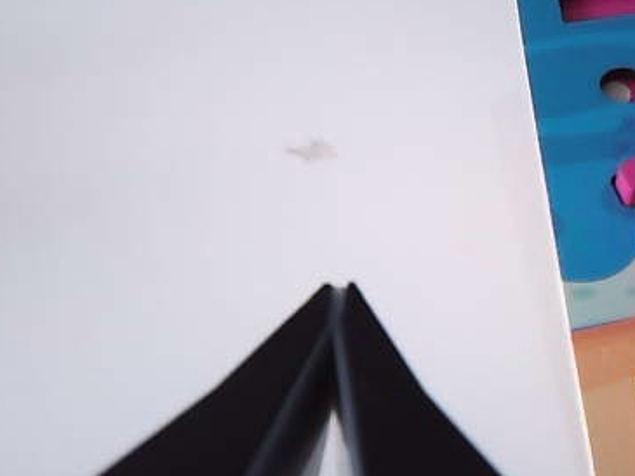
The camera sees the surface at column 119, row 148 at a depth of 300 millimeters.
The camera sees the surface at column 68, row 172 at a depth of 294 millimeters.
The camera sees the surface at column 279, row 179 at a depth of 271 millimeters.
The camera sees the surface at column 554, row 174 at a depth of 193 millimeters.
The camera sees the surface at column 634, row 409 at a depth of 164 millimeters.
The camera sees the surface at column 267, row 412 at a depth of 82 millimeters.
